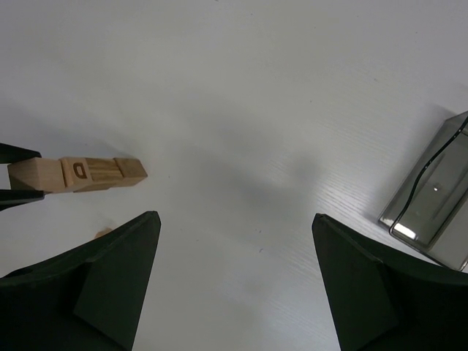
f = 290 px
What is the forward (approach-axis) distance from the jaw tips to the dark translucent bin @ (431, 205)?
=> about 4.8 in
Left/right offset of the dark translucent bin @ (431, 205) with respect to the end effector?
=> 9.4 in right
